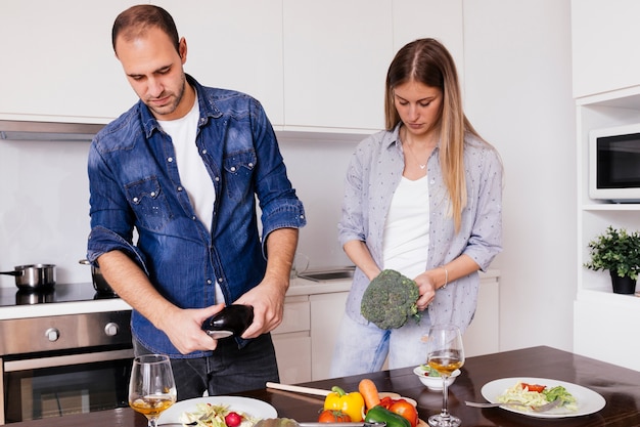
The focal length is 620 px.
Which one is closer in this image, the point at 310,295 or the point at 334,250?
the point at 310,295

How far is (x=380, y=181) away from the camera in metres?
1.97

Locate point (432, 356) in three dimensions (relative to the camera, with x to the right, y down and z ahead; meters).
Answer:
(0.23, 0.29, 1.24)

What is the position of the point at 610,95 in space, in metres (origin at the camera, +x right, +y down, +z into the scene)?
(1.12, -0.45, 2.38)

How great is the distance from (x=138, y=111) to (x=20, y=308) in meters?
1.08

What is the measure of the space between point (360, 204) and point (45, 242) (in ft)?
5.39

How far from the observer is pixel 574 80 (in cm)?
252

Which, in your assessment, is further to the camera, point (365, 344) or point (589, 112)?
point (589, 112)

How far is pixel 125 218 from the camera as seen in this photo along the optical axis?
1687 millimetres

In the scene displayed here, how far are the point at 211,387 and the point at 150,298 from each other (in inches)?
12.6

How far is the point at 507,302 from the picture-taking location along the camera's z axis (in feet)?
10.8

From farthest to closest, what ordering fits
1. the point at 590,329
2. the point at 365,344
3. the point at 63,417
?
the point at 590,329 > the point at 365,344 > the point at 63,417

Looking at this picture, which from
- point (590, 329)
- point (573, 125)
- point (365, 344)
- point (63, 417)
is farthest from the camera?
point (573, 125)

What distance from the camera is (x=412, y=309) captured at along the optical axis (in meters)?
1.74

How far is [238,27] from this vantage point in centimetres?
279

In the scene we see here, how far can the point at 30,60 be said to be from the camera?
8.20 ft

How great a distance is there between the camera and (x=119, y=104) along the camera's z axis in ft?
8.65

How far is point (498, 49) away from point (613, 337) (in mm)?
1613

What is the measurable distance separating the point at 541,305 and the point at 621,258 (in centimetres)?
79

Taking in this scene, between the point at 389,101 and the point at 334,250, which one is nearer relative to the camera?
the point at 389,101

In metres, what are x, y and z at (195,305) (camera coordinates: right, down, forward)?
(-0.33, 0.25, 1.66)

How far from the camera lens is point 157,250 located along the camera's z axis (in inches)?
65.6

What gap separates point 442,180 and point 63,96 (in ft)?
5.30
